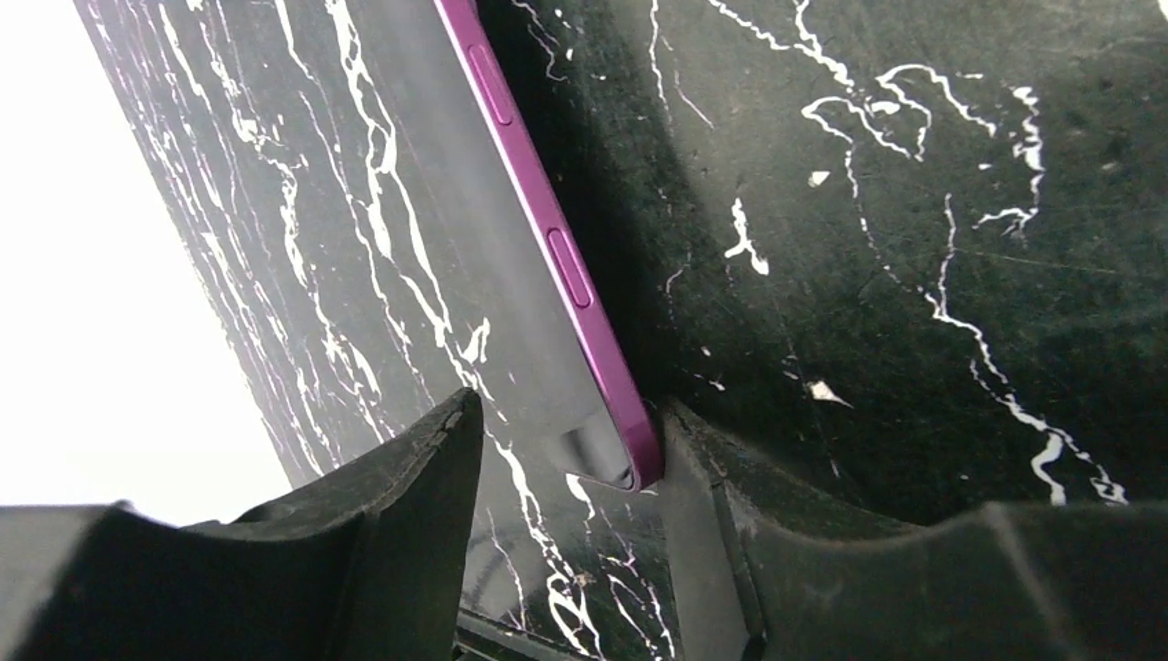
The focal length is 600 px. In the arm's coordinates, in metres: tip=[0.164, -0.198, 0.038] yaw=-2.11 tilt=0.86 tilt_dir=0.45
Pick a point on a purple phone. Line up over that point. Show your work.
Purple phone: at (602, 439)
Going straight down, the gripper lands at: (619, 376)
Error right in the image ≈ -0.005 m
Error up in the image ≈ -0.021 m
Image right, in the arm's axes = (cos(yaw), sin(yaw)) = (cos(-2.11), sin(-2.11)) = (-0.513, -0.858)
Image up, in the arm's axes = (-sin(yaw), cos(yaw)) = (0.858, -0.513)
Move = error right × image right + error up × image up = -0.005 × (-0.513, -0.858) + (-0.021) × (0.858, -0.513) = (-0.015, 0.015) m
New position = tip + move = (0.164, -0.198) + (-0.015, 0.015) = (0.149, -0.183) m
Length of the move = √((-0.015)² + 0.015²) = 0.021 m
Already lined up (within 0.02 m)? 0.021 ≥ 0.02, so no
